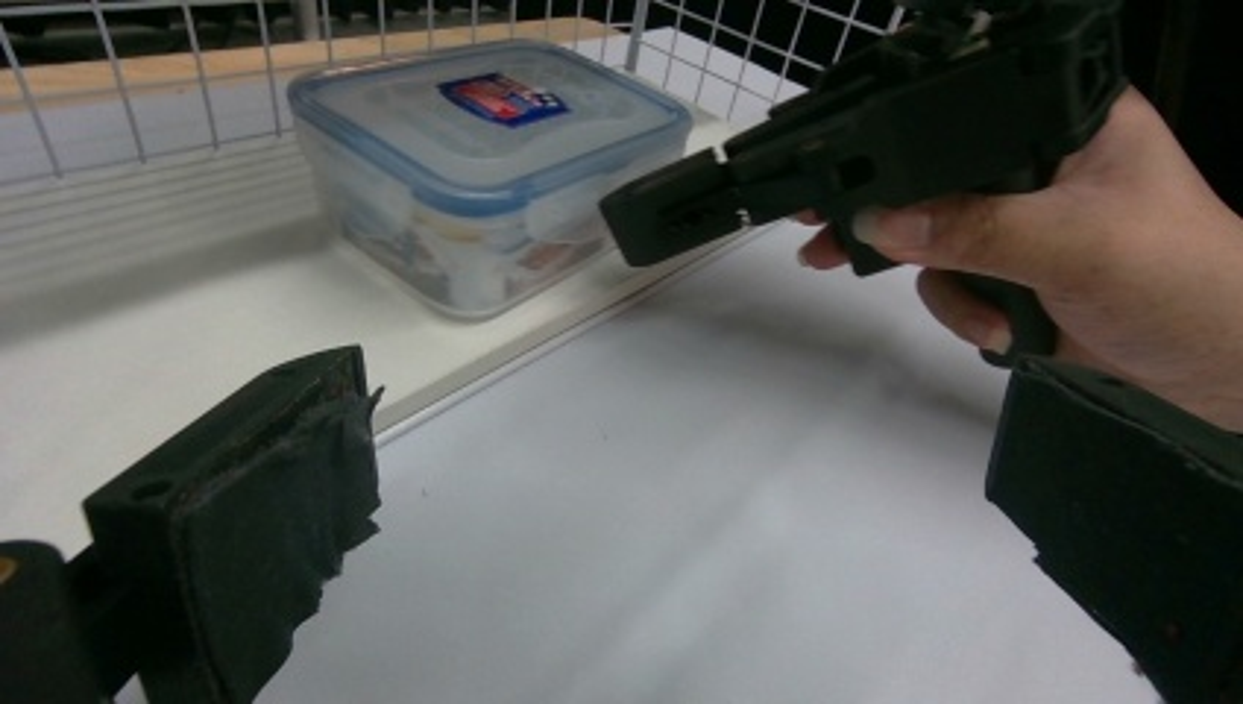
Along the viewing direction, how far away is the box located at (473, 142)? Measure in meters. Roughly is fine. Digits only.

0.20

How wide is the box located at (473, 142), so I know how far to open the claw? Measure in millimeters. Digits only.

126

